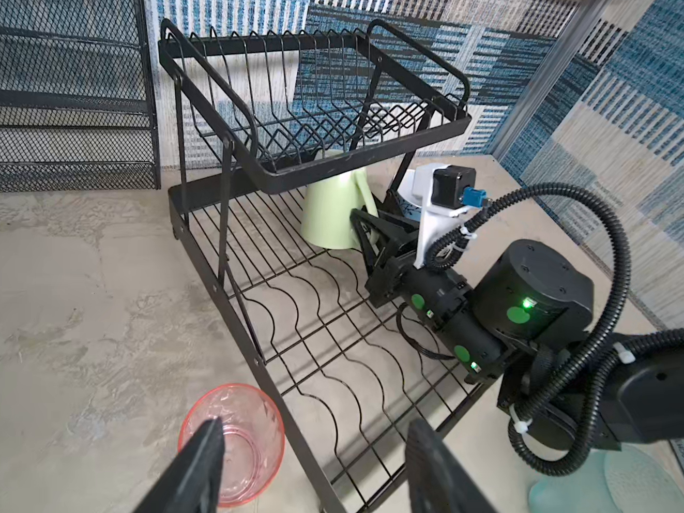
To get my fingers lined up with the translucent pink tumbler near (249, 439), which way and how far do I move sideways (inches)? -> Maybe 2.7 inches to the left.
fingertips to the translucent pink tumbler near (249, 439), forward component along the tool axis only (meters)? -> 0.173 meters along the approach axis.
